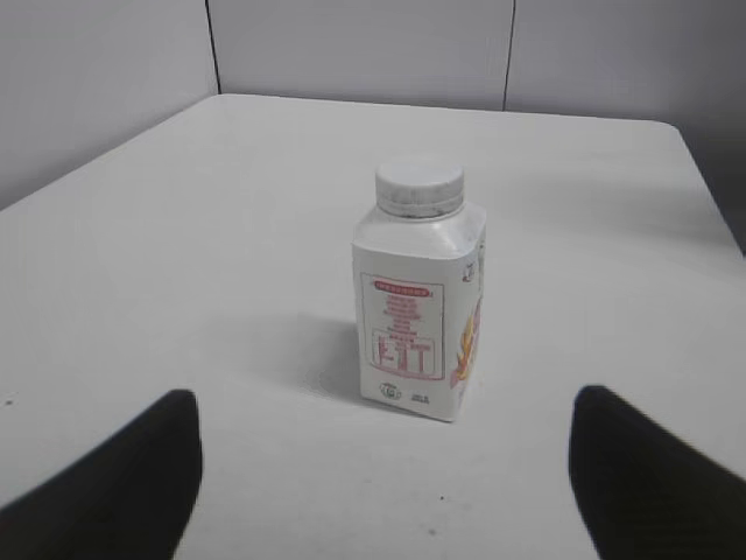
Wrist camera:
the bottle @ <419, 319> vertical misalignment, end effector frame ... Down by 0.056 metres.
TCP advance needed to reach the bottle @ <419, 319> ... 0.162 metres.
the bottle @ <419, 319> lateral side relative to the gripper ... Right.
